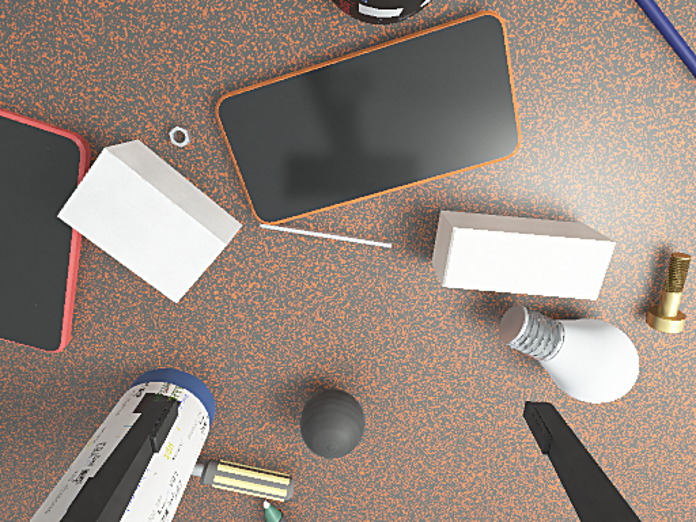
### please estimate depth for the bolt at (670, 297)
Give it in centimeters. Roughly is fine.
26

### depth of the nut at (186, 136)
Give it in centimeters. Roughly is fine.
23

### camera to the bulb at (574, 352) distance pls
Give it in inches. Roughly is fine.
10

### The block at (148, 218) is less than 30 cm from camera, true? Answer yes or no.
Yes

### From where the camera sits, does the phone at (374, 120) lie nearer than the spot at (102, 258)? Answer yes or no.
Yes

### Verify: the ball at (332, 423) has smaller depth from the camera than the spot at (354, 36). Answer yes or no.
No

